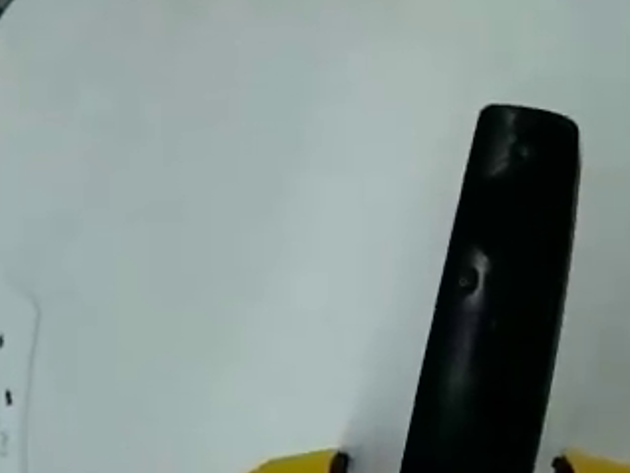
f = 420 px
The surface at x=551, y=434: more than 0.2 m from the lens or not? no
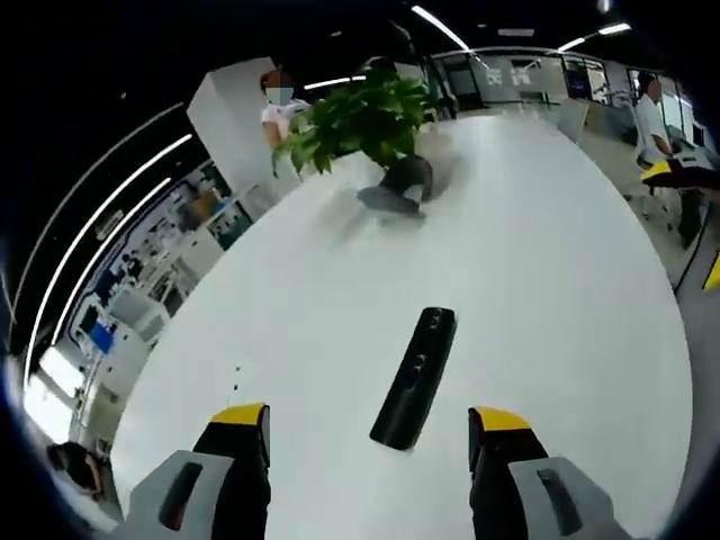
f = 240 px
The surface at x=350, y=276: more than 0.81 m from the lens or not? no
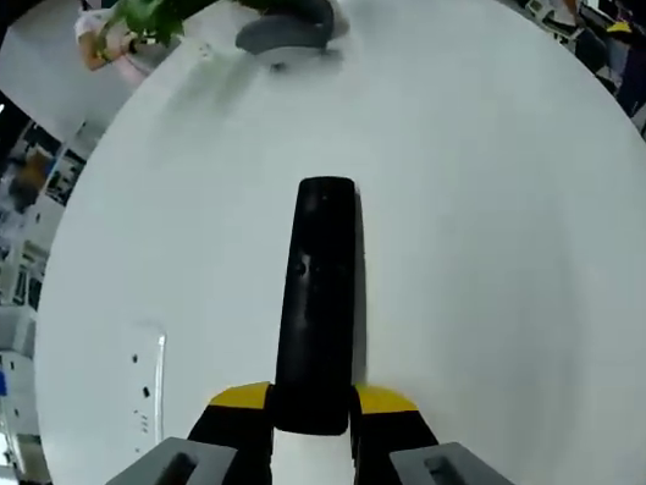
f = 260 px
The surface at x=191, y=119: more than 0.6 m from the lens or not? no
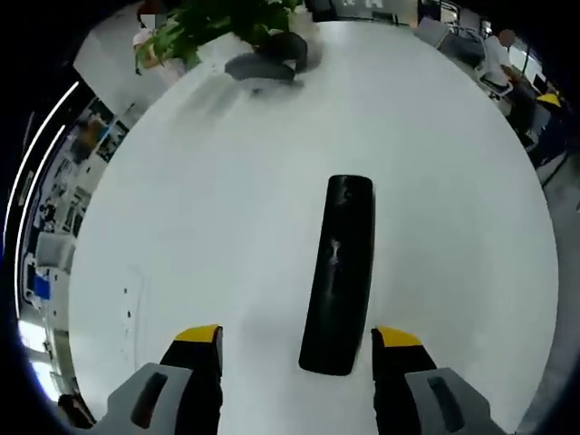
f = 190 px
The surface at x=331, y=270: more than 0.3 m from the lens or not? no
